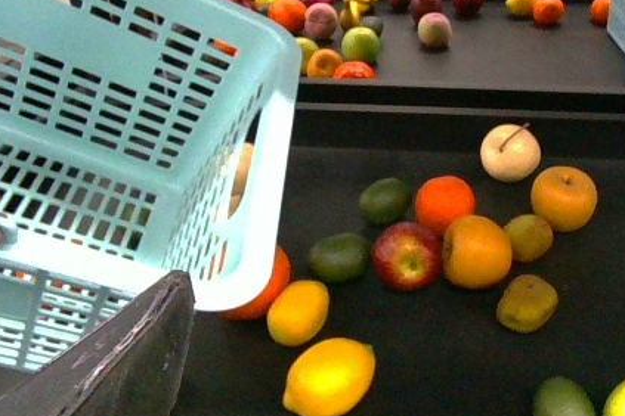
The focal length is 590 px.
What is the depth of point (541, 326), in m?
0.645
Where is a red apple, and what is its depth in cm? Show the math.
Pixel: (407, 254)
Opposite edges: (407, 222), (407, 291)
Apparent size = 291 − 222 = 69 px
True size ≈ 7.9 cm
Depth = focal length × true size ÷ apparent size = 590 × 7.9 ÷ 69 = 67.6 cm
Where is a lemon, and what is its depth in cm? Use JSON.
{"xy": [330, 378], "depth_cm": 52.9}
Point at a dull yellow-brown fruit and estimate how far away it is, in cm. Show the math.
Pixel: (526, 304)
Opposite edges: (508, 330), (544, 279)
Apparent size = √((544 − 508)² + (330 − 279)²) = 62 px
True size ≈ 6.8 cm
Depth = focal length × true size ÷ apparent size = 590 × 6.8 ÷ 62 = 64.7 cm
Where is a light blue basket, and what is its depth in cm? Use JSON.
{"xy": [84, 140], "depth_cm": 53.8}
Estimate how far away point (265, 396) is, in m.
0.571
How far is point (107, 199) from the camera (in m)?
0.534
